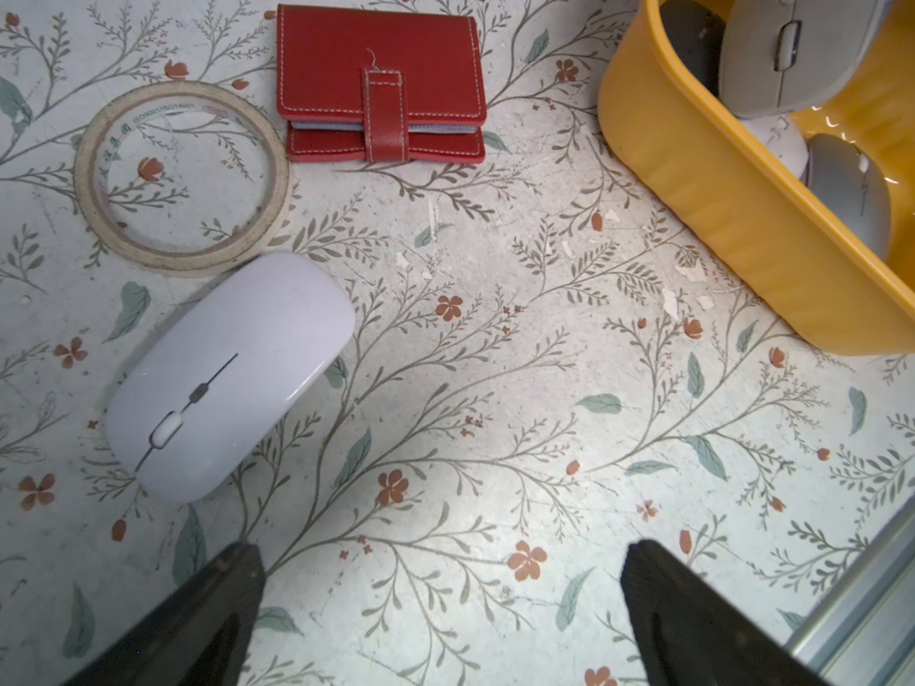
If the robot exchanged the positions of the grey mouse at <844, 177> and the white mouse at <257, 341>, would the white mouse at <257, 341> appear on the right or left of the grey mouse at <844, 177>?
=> right
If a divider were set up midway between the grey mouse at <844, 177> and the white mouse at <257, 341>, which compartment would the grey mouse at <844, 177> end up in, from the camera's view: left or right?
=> right
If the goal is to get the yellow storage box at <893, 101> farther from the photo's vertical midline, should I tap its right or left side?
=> left
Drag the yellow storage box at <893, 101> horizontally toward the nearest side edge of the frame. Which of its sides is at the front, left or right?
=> right
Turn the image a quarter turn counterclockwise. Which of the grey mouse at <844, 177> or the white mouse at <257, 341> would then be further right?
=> the white mouse
